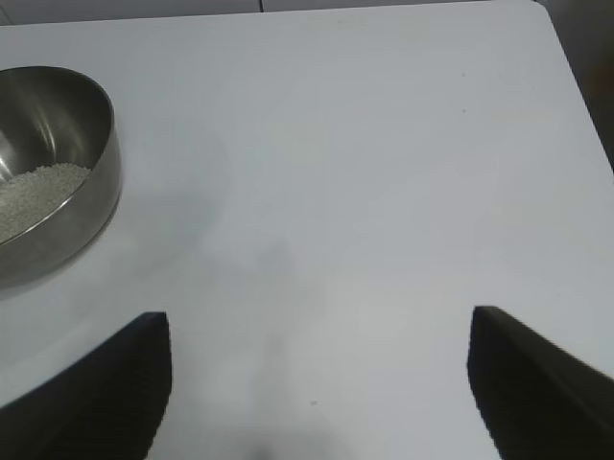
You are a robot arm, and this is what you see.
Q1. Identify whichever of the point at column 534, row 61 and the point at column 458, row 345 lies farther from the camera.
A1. My answer is the point at column 534, row 61.

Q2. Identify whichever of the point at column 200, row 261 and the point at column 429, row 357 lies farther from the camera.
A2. My answer is the point at column 200, row 261.

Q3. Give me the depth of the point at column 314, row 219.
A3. Maybe 16.6 in.

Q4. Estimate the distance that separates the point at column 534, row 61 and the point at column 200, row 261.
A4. Roughly 16.7 in.

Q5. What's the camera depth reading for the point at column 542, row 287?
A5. Around 14.7 in.

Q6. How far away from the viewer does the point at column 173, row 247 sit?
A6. The depth is 16.0 in.

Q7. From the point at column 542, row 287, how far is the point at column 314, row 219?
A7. Just about 7.3 in.

